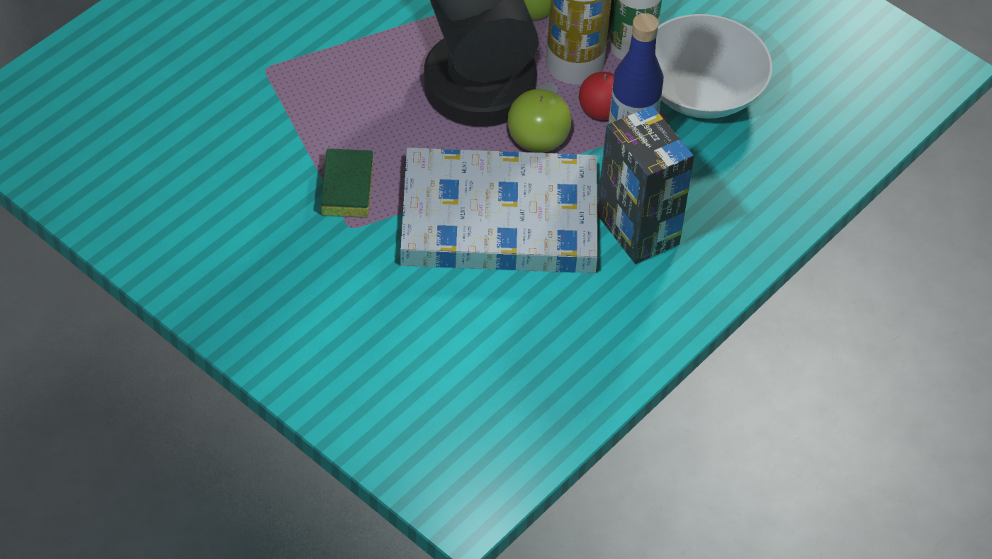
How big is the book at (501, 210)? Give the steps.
Physical size ~ 23.4 cm
Opposite edges: (403, 206), (596, 214)
Apparent size = sqrt((596 - 403)**2 + (214 - 206)**2) = 193 px
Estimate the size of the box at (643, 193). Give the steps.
Physical size ~ 19.3 cm
Opposite edges: (636, 263), (653, 107)
Apparent size = sqrt((653 - 636)**2 + (263 - 107)**2) = 157 px
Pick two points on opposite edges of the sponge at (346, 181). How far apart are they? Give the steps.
Physical size ~ 5.8 cm
Opposite edges: (323, 180), (370, 184)
Apparent size = sqrt((370 - 323)**2 + (184 - 180)**2) = 47 px
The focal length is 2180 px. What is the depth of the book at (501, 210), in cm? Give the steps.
Depth = focal length * physical size / apparent size = 2180 * 23.4 / 193 = 264.3 cm
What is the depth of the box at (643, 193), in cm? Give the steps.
Depth = focal length * physical size / apparent size = 2180 * 19.3 / 157 = 268.0 cm
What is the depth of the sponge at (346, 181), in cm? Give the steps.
Depth = focal length * physical size / apparent size = 2180 * 5.8 / 47 = 269.0 cm
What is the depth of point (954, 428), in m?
3.55
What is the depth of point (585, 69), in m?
2.78
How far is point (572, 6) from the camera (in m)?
2.69
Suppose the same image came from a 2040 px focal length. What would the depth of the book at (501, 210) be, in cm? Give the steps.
Depth = focal length * physical size / apparent size = 2040 * 23.4 / 193 = 247.3 cm
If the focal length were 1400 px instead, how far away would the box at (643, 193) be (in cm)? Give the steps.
Depth = focal length * physical size / apparent size = 1400 * 19.3 / 157 = 172.1 cm
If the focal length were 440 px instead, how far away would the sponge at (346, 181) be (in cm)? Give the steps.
Depth = focal length * physical size / apparent size = 440 * 5.8 / 47 = 54.3 cm
